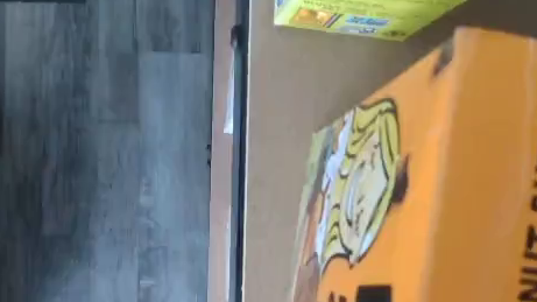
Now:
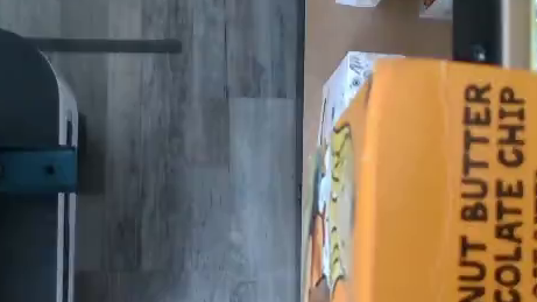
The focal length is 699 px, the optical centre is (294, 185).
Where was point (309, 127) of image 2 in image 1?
[219, 84]
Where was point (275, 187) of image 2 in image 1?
[188, 147]
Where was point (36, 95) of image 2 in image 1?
out of view
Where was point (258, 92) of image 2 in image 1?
[170, 46]
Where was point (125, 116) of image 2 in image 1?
[24, 70]
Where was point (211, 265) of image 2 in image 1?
[118, 229]
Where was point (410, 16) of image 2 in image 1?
out of view
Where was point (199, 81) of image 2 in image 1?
[106, 33]
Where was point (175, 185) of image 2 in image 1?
[79, 145]
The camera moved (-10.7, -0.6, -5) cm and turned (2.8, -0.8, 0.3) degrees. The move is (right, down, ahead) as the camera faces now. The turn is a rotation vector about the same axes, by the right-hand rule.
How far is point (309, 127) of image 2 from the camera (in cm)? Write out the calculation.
In image 1: (219, 84)
Lens distortion: small
With the camera's turn undone = (219, 84) rotated by (-2.8, 0.8, -0.3) degrees = (229, 119)
Parallax in x = 229 - 309 = -80 px
Pixels from centre = 229 - 294 = -65 px
Depth = (focal length * move right - pixels from centre * move ahead) / parallax = (699 * (-10.7) - (-65) * (-5)) / (-80) = (-7479.3 - 325) / (-80) = -7804.3 / (-80) = 97.6 cm
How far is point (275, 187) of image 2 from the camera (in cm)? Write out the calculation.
In image 1: (188, 147)
Lens distortion: small
With the camera's turn undone = (188, 147) rotated by (-2.8, 0.8, -0.3) degrees = (198, 182)
Parallax in x = 198 - 275 = -77 px
Pixels from centre = 198 - 294 = -96 px
Depth = (focal length * move right - pixels from centre * move ahead) / parallax = (699 * (-10.7) - (-96) * (-5)) / (-77) = (-7479.3 - 480) / (-77) = -7959.3 / (-77) = 103.4 cm
